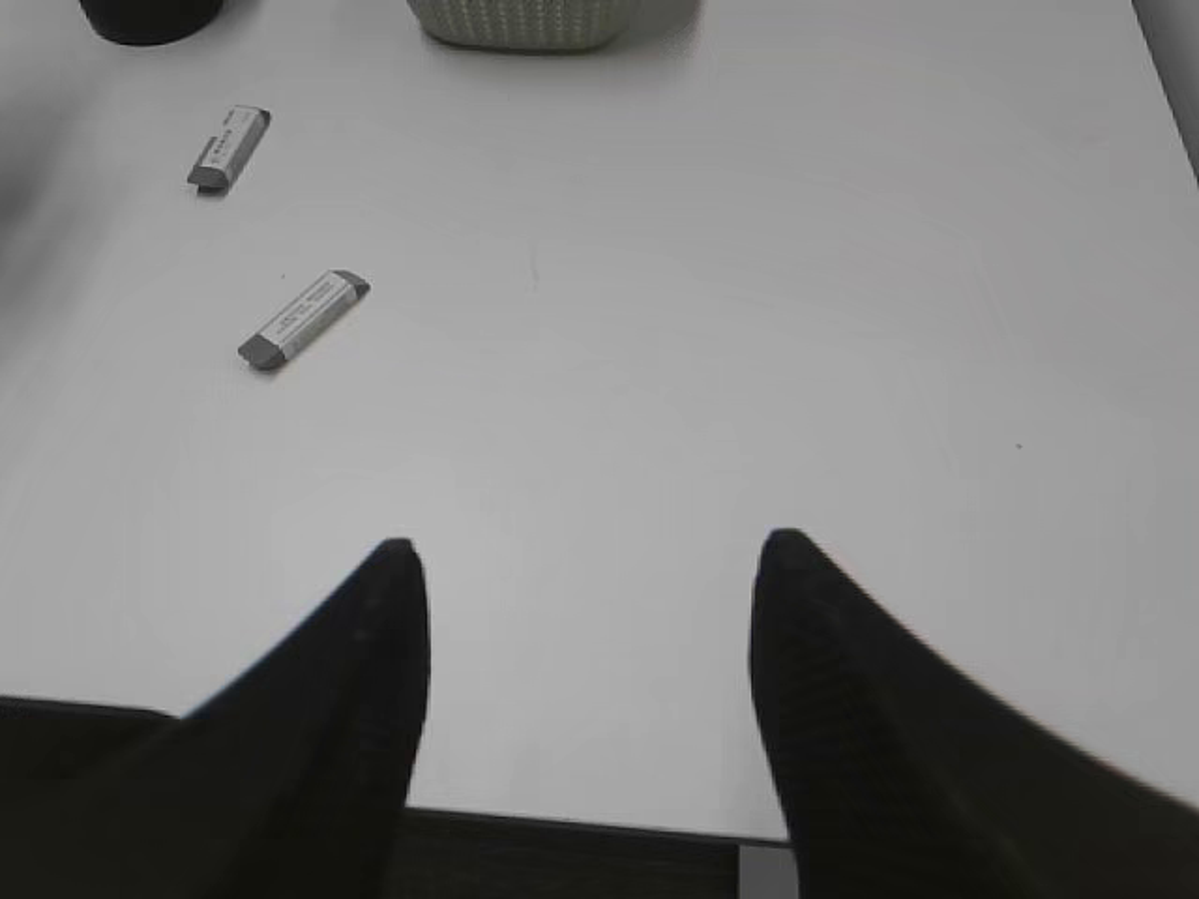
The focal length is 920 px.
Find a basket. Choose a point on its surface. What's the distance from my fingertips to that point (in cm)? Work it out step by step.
Where the fingertips would meet: pixel (594, 608), depth ~ 12.1 cm
Basket: pixel (551, 27), depth ~ 49.3 cm
Forward = object depth - fingertip depth = 49.3 - 12.1 = 37.2 cm
Right of the fingertips ~ -2.6 cm
Down from the fingertips ~ -23.3 cm
Straight-line distance = sqrt(forward**2 + right**2 + down**2) = sqrt(37.2**2 + (-2.6)**2 + (-23.3)**2) = 44.0 cm
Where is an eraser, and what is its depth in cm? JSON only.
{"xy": [227, 154], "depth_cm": 45.8}
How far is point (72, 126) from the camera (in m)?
0.484
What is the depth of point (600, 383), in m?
0.397
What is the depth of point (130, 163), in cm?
46.9
